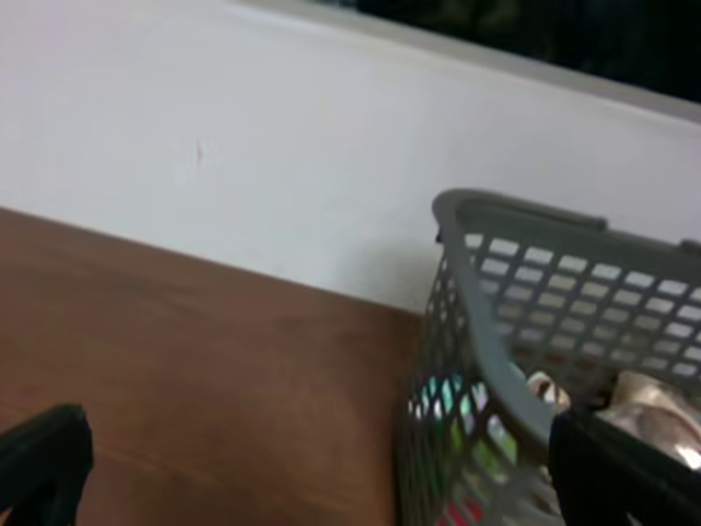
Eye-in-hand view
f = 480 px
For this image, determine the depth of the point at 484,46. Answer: around 63cm
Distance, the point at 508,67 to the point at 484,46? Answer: around 7cm
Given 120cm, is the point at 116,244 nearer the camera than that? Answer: yes
